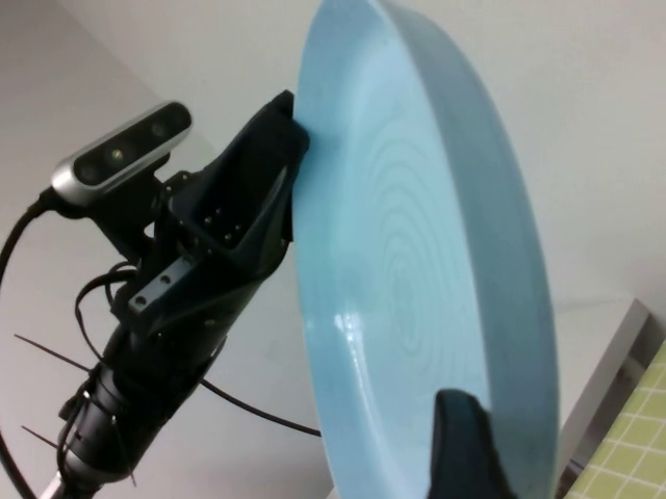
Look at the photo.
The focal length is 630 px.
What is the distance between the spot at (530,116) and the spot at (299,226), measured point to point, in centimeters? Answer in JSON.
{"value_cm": 41.4}
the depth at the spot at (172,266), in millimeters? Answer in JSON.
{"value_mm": 277}
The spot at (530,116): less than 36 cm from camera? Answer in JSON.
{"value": false}
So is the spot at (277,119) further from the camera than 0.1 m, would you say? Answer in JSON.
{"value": true}
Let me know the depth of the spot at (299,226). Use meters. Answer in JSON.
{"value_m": 0.266}
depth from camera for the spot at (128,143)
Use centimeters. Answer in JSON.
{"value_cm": 28.8}
